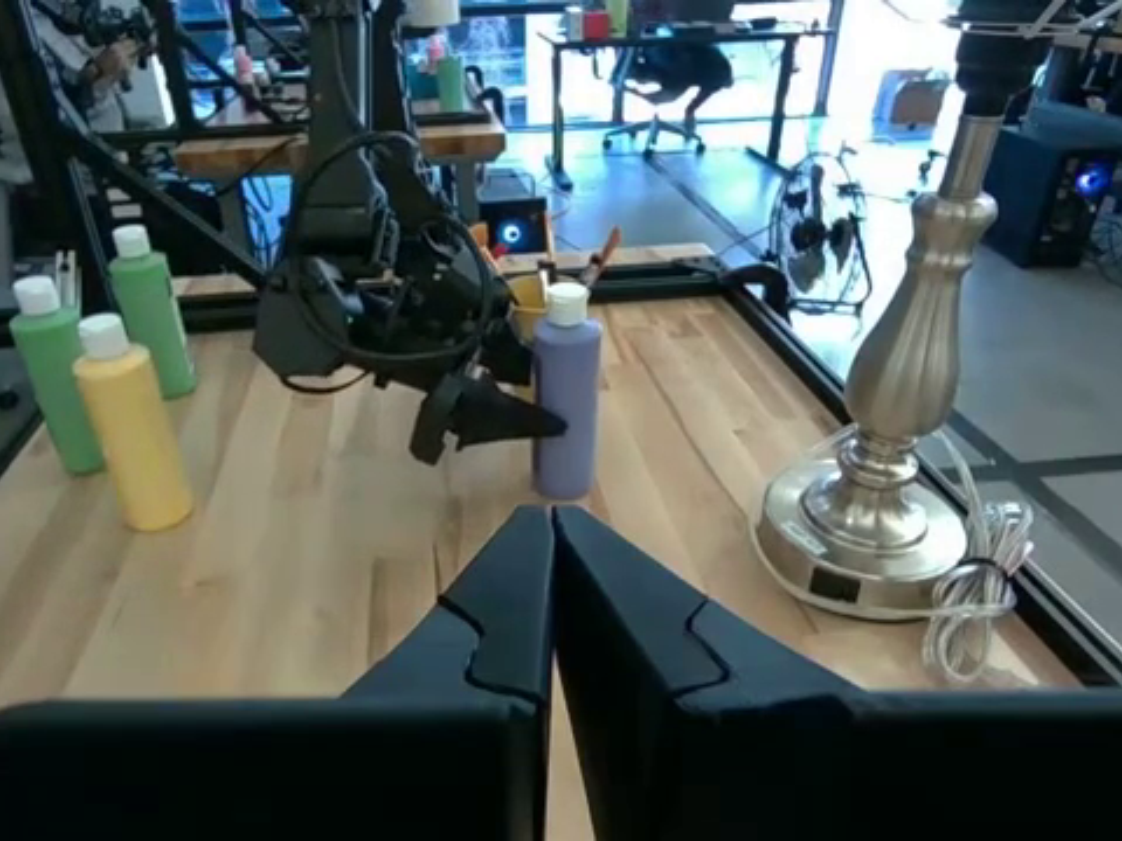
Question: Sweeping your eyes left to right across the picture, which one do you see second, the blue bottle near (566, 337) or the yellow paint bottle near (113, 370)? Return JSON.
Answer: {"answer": "the blue bottle"}

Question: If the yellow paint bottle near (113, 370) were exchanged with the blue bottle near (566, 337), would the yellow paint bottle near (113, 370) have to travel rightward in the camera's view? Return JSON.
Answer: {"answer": "yes"}

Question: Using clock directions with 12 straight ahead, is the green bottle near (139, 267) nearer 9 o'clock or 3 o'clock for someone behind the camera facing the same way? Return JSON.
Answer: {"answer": "9 o'clock"}

